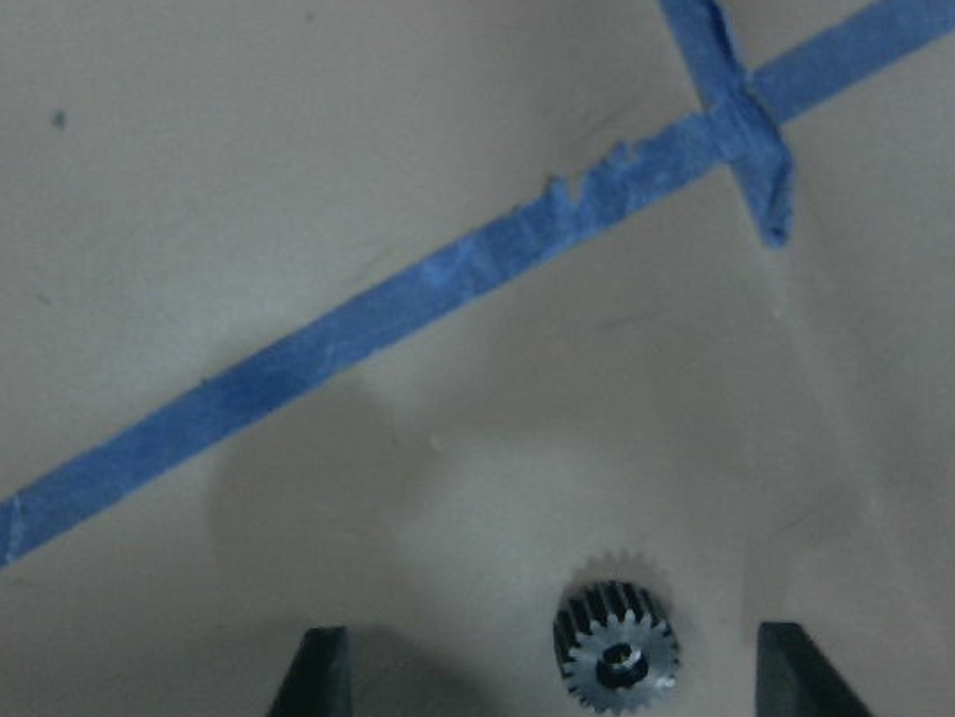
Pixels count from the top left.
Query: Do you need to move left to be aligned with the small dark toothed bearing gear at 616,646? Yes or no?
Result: No.
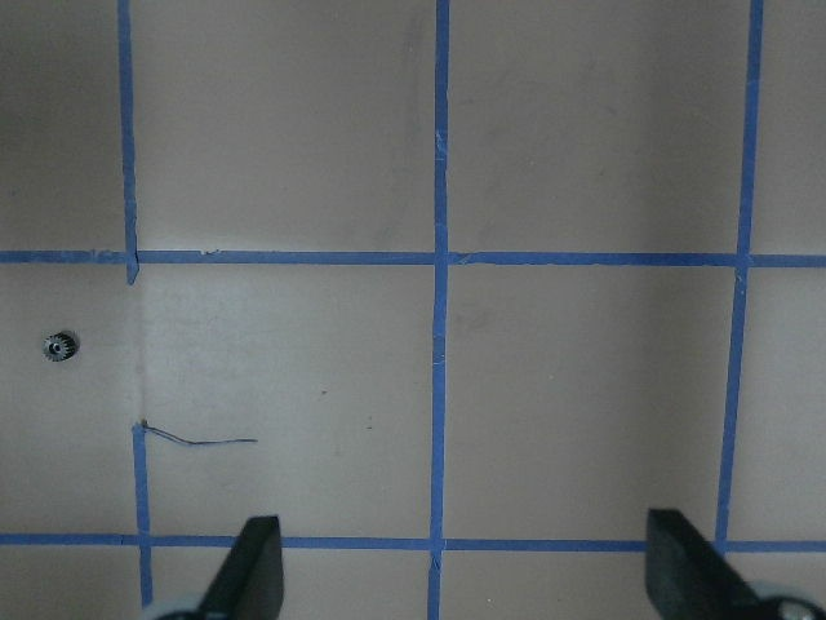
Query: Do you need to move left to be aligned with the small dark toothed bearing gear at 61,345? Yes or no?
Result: Yes.
